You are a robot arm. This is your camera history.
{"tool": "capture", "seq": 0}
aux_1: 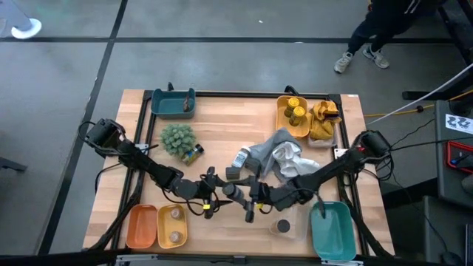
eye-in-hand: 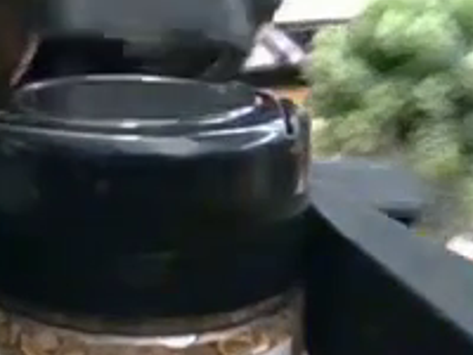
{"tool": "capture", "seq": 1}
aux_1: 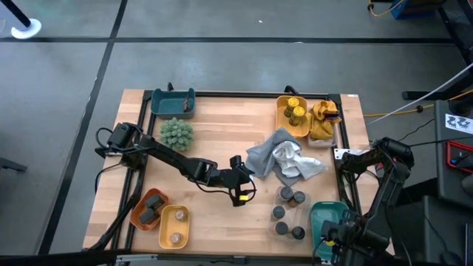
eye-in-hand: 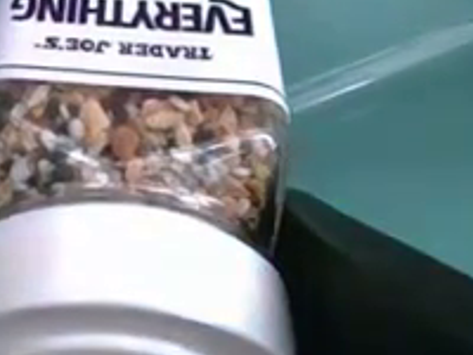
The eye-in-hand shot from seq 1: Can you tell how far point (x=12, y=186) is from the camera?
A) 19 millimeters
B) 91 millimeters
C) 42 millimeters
B) 91 millimeters
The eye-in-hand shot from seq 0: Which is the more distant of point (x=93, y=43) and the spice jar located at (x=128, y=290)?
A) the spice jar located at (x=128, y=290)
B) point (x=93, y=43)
B) point (x=93, y=43)
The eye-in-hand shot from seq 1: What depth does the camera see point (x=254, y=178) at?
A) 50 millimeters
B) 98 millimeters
B) 98 millimeters
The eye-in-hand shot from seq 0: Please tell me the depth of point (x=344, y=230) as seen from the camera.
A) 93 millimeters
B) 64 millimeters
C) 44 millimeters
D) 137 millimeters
A) 93 millimeters
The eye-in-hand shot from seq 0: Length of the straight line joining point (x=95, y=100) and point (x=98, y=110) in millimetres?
4 millimeters.
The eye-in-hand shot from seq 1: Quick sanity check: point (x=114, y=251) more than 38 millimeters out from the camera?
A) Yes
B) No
A) Yes
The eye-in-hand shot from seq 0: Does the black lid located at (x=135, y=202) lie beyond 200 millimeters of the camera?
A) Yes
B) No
B) No
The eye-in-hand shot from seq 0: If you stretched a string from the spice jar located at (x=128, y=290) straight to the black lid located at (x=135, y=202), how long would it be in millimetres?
10 millimeters.
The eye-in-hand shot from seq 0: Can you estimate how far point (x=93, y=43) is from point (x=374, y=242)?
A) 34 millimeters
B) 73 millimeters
B) 73 millimeters
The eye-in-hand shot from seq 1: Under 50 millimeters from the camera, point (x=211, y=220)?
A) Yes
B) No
B) No
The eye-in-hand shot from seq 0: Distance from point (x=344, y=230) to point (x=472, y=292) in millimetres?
17 millimeters.
